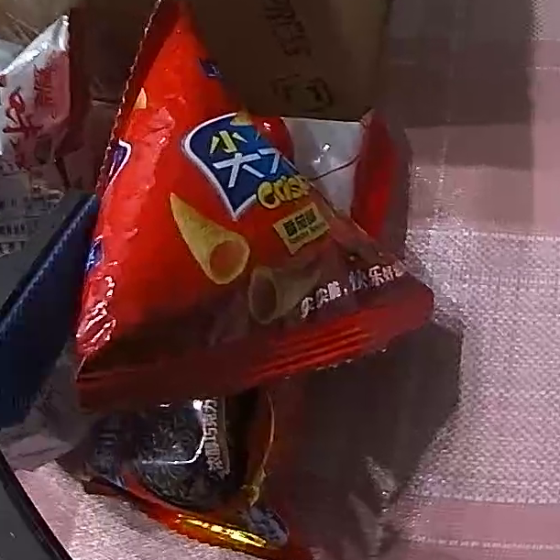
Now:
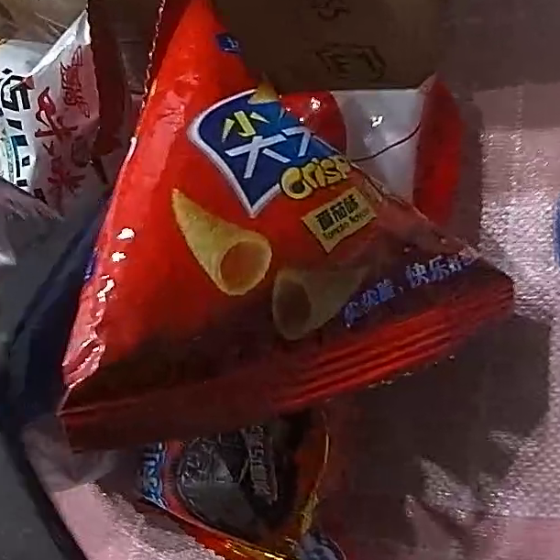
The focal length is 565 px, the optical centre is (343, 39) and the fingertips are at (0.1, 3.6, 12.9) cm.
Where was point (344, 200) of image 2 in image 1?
[305, 212]
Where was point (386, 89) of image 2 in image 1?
[333, 120]
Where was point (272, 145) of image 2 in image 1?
[250, 161]
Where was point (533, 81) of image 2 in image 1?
[458, 122]
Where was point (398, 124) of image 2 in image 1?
[341, 151]
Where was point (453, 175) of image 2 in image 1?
[384, 199]
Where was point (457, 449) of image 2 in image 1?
[381, 437]
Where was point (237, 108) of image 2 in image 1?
[222, 128]
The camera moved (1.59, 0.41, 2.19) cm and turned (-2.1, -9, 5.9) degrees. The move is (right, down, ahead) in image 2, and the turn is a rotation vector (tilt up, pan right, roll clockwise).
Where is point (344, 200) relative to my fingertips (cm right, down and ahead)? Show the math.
In image 1: (305, 212)
Lens distortion: small
Without the rotation = (305, 212) rotated by (2.1, 9, -5.9) degrees = (411, 189)
Shift in x = 411 - 344 = 67 px
Pixels from centre = 411 - 343 = 68 px
Depth = (focal length · move right - pixels from centre · move ahead) / shift = (565 · 1.59 - 68 · 2.19) / 67 = (898.35 - 148.92) / 67 = 749.43 / 67 = 11.2 cm
Right of the camera = (x - centre x) · depth / focal length = (344 - 343) · 11.2 / 565 = 0.0 cm
Down from the camera = (y - centre y) · depth / focal length = (200 - 39) · 11.2 / 565 = 3.2 cm
Offset = (right, down, depth) - fingertips = (0.0, 3.2, 11.2) - (0.1, 3.6, 12.9) = (-0.1, -0.4, -1.7) cm
Between the fingers? yes
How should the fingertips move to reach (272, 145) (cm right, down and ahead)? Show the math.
In image 1: (250, 161)
Lens distortion: small
Without the rotation = (250, 161) rotated by (2.1, 9, -5.9) degrees = (351, 142)
Shift in x = 351 - 272 = 79 px
Pixels from centre = 351 - 343 = 8 px
Depth = (focal length · move right - pixels from centre · move ahead) / shift = (565 · 1.59 - 8 · 2.19) / 79 = (898.35 - 17.52) / 79 = 880.83 / 79 = 11.1 cm
Right of the camera = (x - centre x) · depth / focal length = (272 - 343) · 11.1 / 565 = -1.4 cm
Down from the camera = (y - centre y) · depth / focal length = (145 - 39) · 11.1 / 565 = 2.1 cm
Offset = (right, down, depth) - fingertips = (-1.4, 2.1, 11.1) - (0.1, 3.6, 12.9) = (-1.5, -1.5, -1.8) cm
Between the fingers? no
